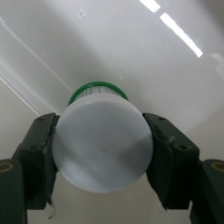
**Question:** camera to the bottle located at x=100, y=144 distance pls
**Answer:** 8.5 centimeters from the camera.

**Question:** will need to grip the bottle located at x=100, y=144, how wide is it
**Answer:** It's about 4.1 centimeters across.

